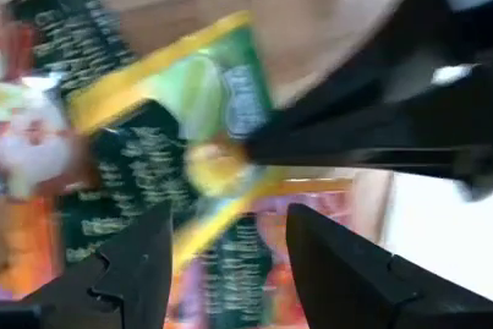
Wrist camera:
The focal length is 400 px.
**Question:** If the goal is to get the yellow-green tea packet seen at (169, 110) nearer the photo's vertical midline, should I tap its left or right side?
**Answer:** left

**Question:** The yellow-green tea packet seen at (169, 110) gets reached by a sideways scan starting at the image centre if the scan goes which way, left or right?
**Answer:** left

